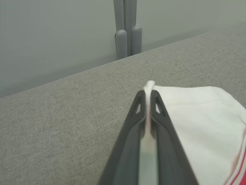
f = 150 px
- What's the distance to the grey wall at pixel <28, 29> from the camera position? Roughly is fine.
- 388 millimetres
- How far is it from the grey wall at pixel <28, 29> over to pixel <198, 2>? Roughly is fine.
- 583 millimetres
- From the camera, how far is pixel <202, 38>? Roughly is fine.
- 276 millimetres
